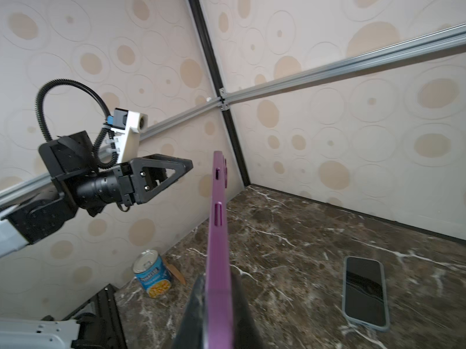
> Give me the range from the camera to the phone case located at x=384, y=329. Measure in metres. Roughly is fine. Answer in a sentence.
The phone case located at x=384, y=329 appears at a camera distance of 0.36m.
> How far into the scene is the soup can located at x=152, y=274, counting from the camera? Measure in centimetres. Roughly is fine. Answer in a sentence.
The soup can located at x=152, y=274 appears at a camera distance of 57cm.
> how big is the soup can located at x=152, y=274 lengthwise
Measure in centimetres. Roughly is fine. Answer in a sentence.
The length of the soup can located at x=152, y=274 is about 13cm.
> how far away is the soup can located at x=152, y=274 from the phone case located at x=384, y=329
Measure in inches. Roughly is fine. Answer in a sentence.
The soup can located at x=152, y=274 lies at a distance from the phone case located at x=384, y=329 of about 21in.
